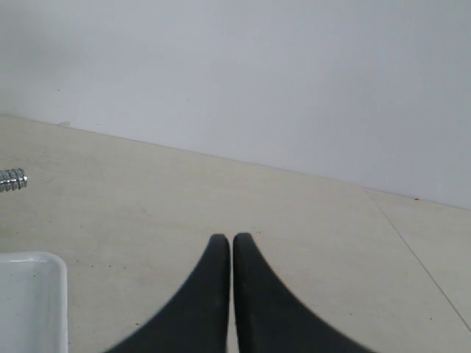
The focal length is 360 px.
Euclidean distance to the tray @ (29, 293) from fingertips (inches): 11.8
required lateral move for the bar: left
